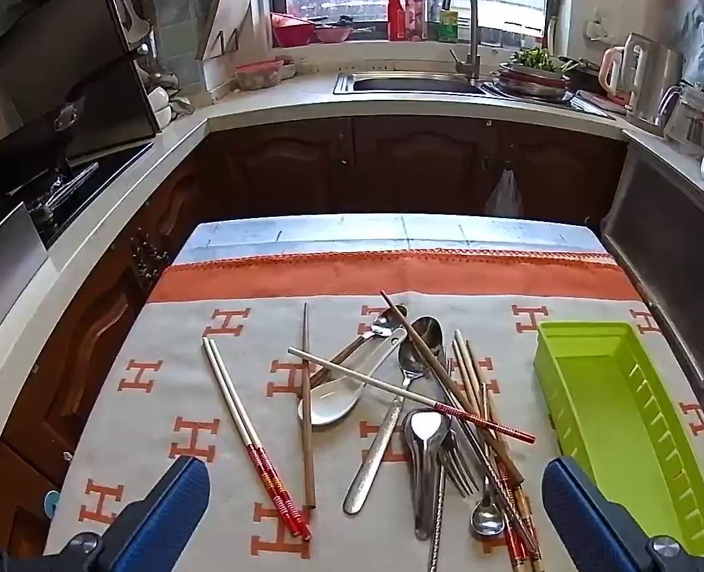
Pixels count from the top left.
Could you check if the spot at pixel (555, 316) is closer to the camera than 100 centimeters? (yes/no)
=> yes
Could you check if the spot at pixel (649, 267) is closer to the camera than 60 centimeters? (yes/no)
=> no
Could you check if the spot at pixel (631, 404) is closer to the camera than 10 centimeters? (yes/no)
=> no
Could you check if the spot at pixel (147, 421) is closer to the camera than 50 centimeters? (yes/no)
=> yes
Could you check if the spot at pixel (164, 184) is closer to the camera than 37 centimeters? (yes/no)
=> no
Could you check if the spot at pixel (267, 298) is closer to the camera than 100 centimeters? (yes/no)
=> yes
